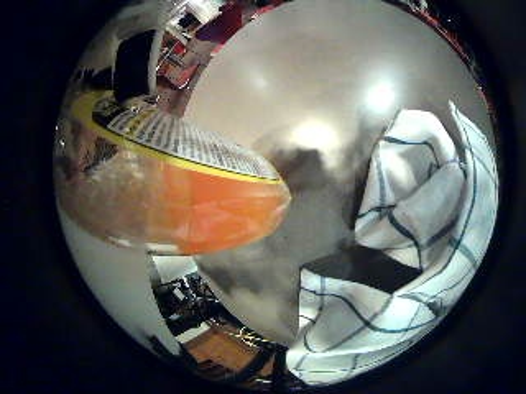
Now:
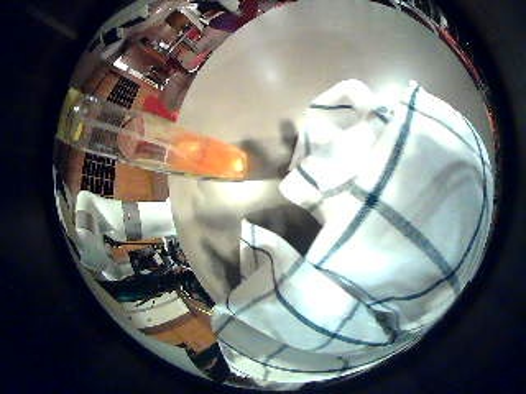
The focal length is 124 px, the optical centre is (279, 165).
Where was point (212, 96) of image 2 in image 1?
[221, 116]
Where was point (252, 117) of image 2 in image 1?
[290, 145]
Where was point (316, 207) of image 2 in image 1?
[394, 248]
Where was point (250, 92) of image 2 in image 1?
[277, 111]
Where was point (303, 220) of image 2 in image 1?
[371, 257]
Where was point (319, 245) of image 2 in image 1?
[412, 283]
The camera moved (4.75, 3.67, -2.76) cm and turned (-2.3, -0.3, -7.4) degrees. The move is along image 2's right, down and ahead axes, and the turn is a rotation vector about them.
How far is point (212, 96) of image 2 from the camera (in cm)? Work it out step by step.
In image 1: (221, 116)
Lens distortion: too large to triangulate
Depth by eye ≈ 19.3 cm
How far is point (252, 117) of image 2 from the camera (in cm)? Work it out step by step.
In image 1: (290, 145)
Lens distortion: small
Corrected for the turn = (290, 145) rotated by (2.3, 0.3, 7.4) degrees = (294, 142)
Shift in x = 294 - 252 = 42 px
Pixels from centre = 294 - 279 = 15 px
Depth = (focal length * move right - pixels from centre * move ahead) / shift = (124 * 4.75 - 15 * (-2.76)) / 42 = (589 - (-41.4)) / 42 = 630.4 / 42 = 15.0 cm
